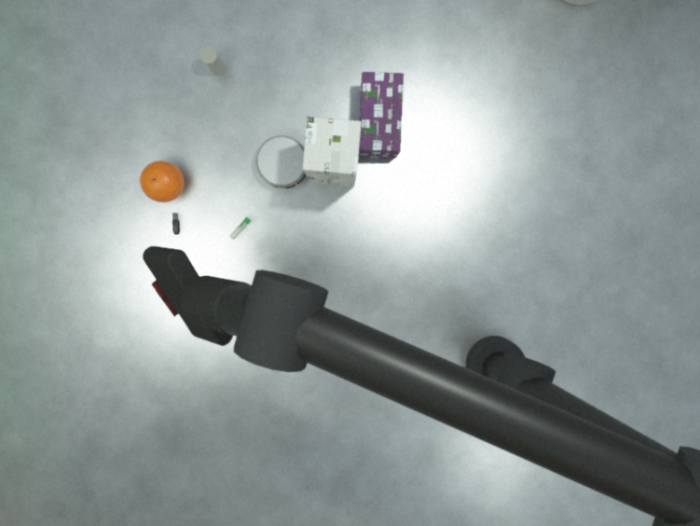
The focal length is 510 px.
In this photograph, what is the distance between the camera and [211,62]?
0.80 metres

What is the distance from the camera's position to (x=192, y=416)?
0.90 metres

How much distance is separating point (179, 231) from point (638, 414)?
0.87 m

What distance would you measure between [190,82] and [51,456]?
692 millimetres

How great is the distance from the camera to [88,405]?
0.90m

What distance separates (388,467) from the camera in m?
0.91

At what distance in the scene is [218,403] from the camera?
90.1 cm

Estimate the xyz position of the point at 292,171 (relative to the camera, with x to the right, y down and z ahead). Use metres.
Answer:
(-0.095, -0.150, 0.843)

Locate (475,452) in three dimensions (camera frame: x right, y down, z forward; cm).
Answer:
(22.4, 33.8, 91.0)

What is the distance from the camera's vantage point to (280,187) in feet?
2.82

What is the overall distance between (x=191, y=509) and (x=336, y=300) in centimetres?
45.2

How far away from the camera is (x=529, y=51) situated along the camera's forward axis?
869 mm

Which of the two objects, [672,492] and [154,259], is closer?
[672,492]

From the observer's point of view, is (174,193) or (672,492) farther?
(174,193)

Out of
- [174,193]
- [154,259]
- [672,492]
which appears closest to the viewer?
[672,492]

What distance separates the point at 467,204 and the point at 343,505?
575 mm

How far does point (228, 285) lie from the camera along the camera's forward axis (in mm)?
547

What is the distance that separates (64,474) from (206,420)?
26.7 centimetres

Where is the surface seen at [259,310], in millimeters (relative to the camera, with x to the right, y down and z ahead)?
(-84, 44, 478)

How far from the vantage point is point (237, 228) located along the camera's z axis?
2.864 feet

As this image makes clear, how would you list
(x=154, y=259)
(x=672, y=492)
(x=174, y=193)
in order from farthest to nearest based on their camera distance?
1. (x=174, y=193)
2. (x=154, y=259)
3. (x=672, y=492)

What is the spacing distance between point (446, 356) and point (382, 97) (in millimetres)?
449

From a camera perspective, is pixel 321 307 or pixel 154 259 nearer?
pixel 321 307
